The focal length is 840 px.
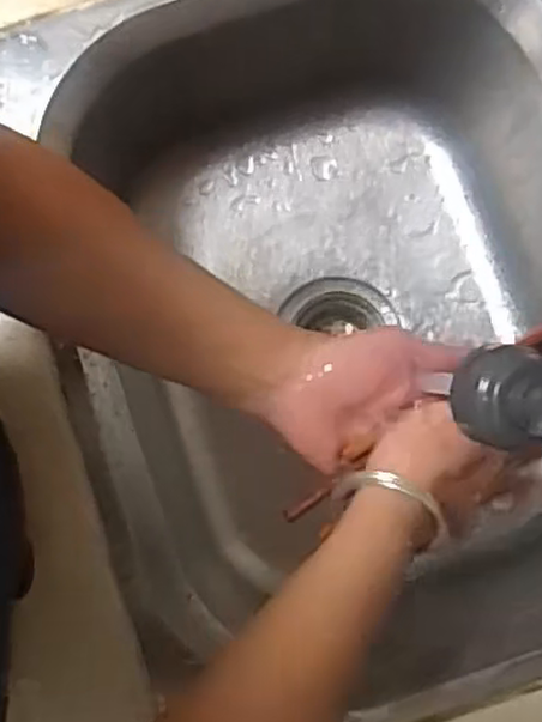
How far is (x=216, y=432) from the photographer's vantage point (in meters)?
0.751

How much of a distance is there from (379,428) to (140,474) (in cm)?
16.3

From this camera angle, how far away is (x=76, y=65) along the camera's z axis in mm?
558

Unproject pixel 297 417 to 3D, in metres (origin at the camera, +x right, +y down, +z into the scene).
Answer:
(0.015, 0.030, 0.464)

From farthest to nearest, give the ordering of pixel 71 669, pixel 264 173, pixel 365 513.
1. pixel 264 173
2. pixel 71 669
3. pixel 365 513

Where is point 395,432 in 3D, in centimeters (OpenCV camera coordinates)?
(6.8, 3.9, 46.6)

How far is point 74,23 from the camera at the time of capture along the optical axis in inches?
22.05

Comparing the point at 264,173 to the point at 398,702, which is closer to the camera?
the point at 398,702

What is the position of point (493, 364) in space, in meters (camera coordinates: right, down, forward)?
(0.102, 0.001, 0.388)

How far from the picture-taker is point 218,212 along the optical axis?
74.1 centimetres

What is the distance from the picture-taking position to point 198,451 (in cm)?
71.5

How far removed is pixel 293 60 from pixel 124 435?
327 millimetres

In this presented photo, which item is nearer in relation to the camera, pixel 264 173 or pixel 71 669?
pixel 71 669

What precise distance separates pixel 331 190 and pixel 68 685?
0.456 m

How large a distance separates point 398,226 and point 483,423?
1.260ft

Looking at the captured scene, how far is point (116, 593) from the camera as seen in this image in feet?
1.699

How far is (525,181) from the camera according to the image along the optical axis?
2.141ft

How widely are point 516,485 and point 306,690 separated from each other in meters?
0.238

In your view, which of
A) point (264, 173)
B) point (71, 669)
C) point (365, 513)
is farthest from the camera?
point (264, 173)

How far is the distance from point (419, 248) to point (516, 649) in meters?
0.358

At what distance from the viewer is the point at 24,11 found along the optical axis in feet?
1.836

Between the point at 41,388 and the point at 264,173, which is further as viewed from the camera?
the point at 264,173

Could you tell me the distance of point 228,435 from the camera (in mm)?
750
